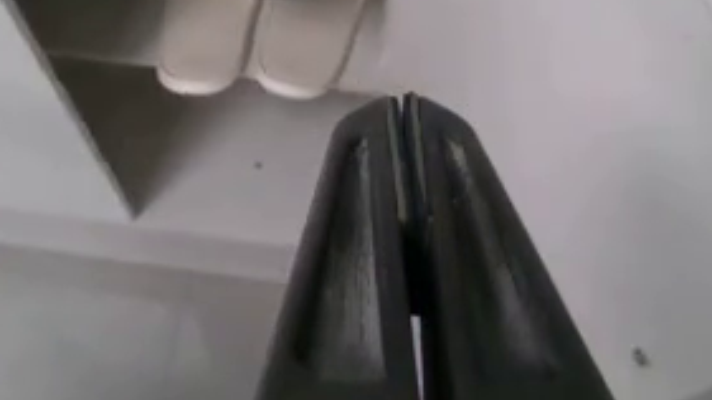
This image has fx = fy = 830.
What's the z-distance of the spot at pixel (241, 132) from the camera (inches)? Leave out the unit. 37.3
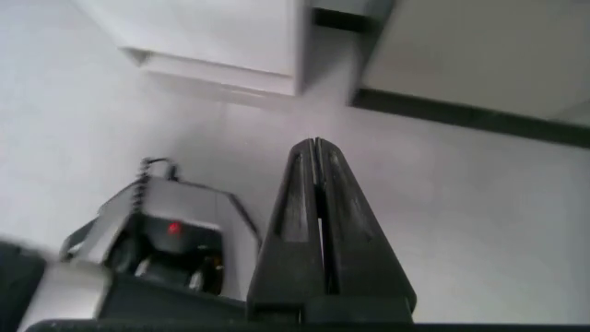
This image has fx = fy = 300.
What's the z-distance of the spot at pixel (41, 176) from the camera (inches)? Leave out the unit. 40.9
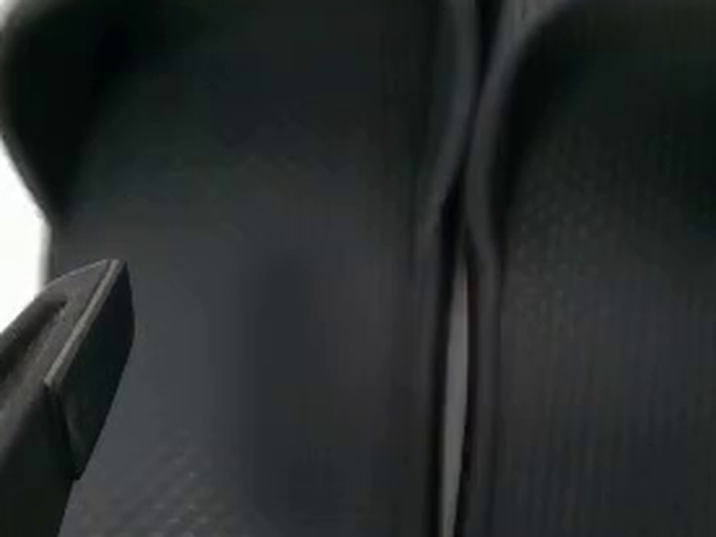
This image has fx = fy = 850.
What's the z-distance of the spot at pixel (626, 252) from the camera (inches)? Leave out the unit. 7.0
